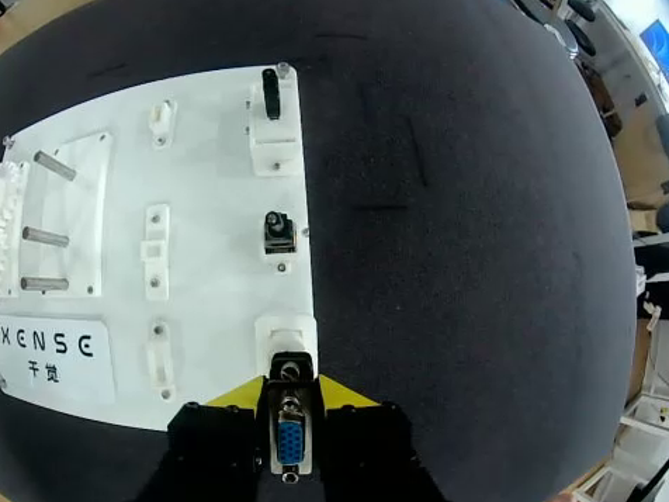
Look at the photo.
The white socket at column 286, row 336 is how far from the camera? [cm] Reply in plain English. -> From where the picture was taken, the white socket at column 286, row 336 is about 13.5cm away.
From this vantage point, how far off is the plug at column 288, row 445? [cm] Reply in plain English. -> From the look of it, the plug at column 288, row 445 is 8.4cm from the camera.
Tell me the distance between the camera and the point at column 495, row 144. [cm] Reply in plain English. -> In camera coordinates, the point at column 495, row 144 has a depth of 22.1cm.
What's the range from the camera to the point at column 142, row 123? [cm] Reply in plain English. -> From the look of it, the point at column 142, row 123 is 16.8cm from the camera.
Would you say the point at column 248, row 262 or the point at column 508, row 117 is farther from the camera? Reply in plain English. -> As for the point at column 248, row 262 and the point at column 508, row 117, the farther away is the point at column 508, row 117.
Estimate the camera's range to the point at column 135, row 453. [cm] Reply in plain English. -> The point at column 135, row 453 sits 14.3cm from the camera.
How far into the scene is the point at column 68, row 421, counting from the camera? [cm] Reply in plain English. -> From the lens, the point at column 68, row 421 is about 13.2cm away.
